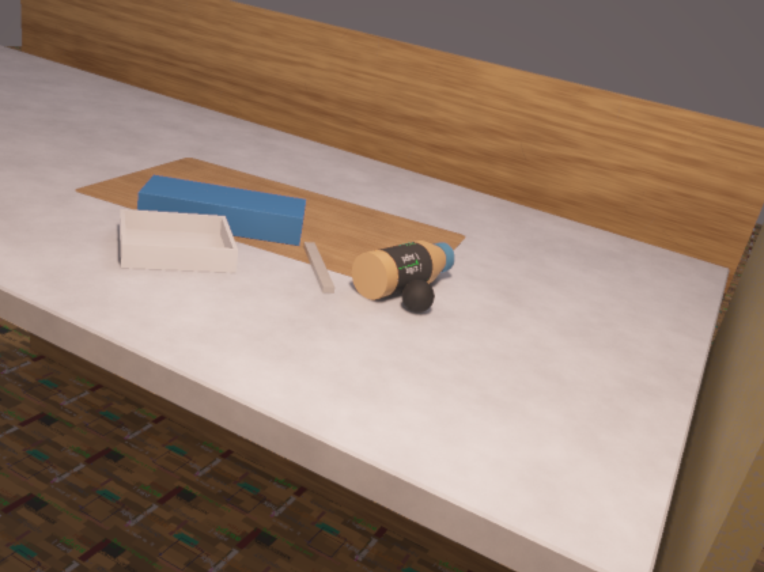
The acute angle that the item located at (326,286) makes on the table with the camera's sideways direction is 75 degrees.
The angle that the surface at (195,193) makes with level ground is 1 degree.
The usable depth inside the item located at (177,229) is 0.7 inches.
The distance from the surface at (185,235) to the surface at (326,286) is 6.4 inches.
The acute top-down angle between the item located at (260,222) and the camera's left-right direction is 3 degrees.
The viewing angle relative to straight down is 68 degrees.
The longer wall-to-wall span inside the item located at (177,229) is 3.6 inches.
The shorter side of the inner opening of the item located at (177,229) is 3.3 inches.
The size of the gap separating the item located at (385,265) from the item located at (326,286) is 0.7 inches.
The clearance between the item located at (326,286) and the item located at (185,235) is 3.0 inches.
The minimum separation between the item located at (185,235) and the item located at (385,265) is 4.1 inches.
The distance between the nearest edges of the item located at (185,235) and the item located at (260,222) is 0.2 inches.
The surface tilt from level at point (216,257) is 90 degrees.
